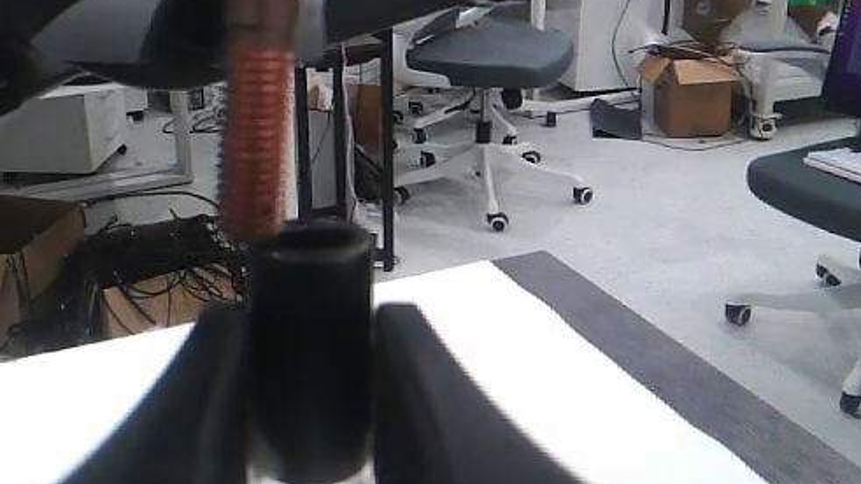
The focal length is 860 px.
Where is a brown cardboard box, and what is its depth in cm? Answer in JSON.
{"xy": [691, 86], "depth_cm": 317.0}
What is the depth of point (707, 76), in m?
3.181
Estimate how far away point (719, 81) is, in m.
3.152
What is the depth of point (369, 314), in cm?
11.2
